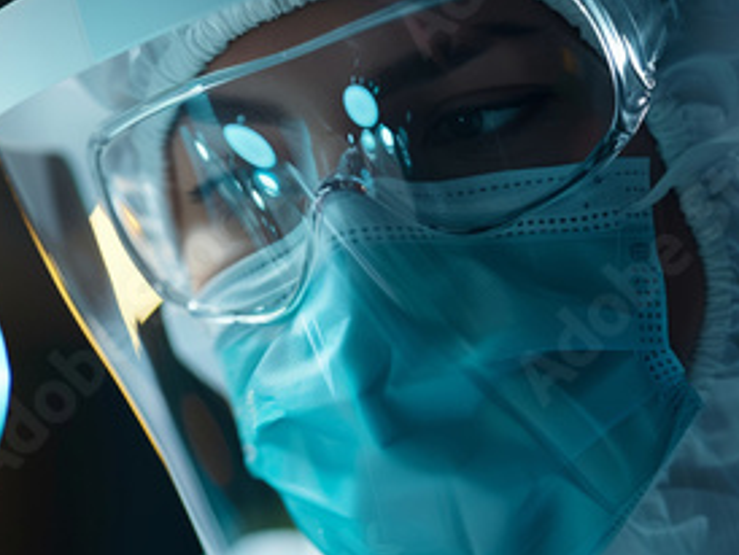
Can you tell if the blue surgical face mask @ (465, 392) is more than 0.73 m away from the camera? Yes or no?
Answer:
no
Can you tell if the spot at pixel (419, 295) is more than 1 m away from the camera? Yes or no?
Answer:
no
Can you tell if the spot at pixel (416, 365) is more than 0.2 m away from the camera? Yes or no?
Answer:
yes
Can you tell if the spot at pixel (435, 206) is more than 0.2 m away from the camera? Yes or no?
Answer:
yes
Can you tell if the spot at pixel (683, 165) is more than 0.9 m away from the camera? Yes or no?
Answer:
no
